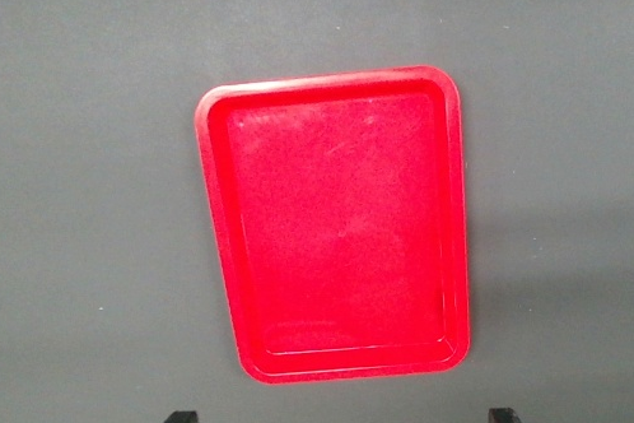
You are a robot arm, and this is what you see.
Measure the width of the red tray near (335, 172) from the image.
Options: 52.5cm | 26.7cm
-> 26.7cm
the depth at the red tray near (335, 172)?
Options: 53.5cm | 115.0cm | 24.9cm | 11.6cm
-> 53.5cm
